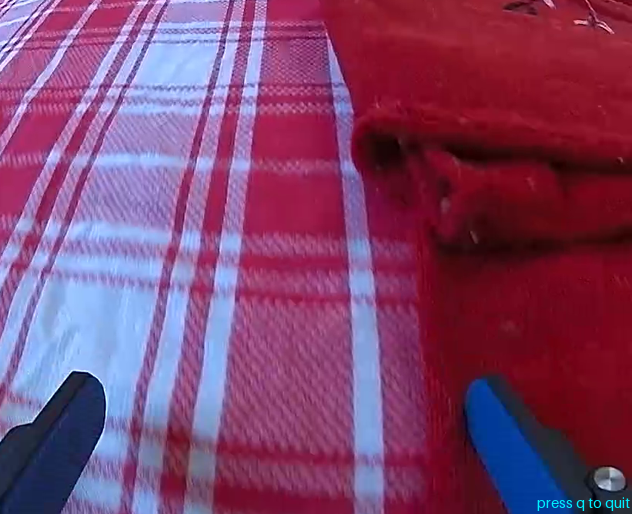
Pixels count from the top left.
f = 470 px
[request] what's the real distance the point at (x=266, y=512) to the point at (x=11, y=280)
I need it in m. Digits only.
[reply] 0.116
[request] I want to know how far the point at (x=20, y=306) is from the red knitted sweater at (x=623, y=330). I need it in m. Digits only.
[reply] 0.192
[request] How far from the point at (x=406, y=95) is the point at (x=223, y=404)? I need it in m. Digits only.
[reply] 0.114
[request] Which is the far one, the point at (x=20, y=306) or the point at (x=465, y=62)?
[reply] point at (x=465, y=62)
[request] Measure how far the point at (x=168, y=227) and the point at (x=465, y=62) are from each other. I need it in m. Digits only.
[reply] 0.130
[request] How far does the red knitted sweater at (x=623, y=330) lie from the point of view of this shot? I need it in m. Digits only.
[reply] 0.119
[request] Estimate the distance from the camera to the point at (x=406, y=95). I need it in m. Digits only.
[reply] 0.154
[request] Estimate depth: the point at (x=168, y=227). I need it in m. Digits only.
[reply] 0.157
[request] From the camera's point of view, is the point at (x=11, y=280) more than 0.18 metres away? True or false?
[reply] false
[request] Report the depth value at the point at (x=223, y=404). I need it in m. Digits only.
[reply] 0.118
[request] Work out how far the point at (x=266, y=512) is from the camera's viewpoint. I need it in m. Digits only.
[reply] 0.101
